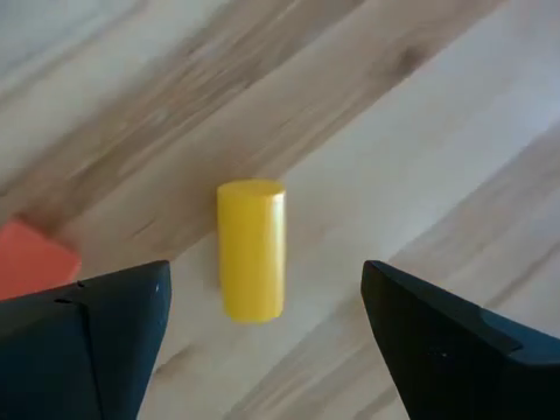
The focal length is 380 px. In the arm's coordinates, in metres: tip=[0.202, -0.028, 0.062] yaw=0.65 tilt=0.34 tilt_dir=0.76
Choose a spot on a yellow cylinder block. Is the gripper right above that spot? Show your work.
Yellow cylinder block: pixel (250, 247)
Where the gripper would land: (202, 207)
Offset right in the image ≈ 0.014 m
Offset up in the image ≈ -0.012 m
Image right, in the arm's axes = (cos(yaw), sin(yaw)) = (cos(0.65), sin(0.65)) = (0.796, 0.605)
Image up, in the arm's axes = (-sin(yaw), cos(yaw)) = (-0.605, 0.796)
Move = offset right * image right + offset up * image up = 0.014 * (0.796, 0.605) + (-0.012) * (-0.605, 0.796) = (0.018, -0.001) m
New position = tip + move = (0.202, -0.028) + (0.018, -0.001) = (0.220, -0.029) m
Length of the move = sqrt(0.018^2 + (-0.001)^2) = 0.018 m
Lined up (within 0.02 m)? 0.018 < 0.02, so yes
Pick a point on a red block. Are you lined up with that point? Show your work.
Red block: pixel (11, 263)
Where the gripper would land: (202, 207)
Offset right in the image ≈ -0.077 m
Offset up in the image ≈ -0.005 m
Image right, in the arm's axes = (cos(yaw), sin(yaw)) = (cos(0.65), sin(0.65)) = (0.796, 0.605)
Image up, in the arm's axes = (-sin(yaw), cos(yaw)) = (-0.605, 0.796)
Move = offset right * image right + offset up * image up = -0.077 * (0.796, 0.605) + (-0.005) * (-0.605, 0.796) = (-0.058, -0.051) m
New position = tip + move = (0.202, -0.028) + (-0.058, -0.051) = (0.144, -0.079) m
Length of the move = sqrt((-0.058)^2 + (-0.051)^2) = 0.077 m
Lined up (within 0.02 m)? 0.077 >= 0.02, so no
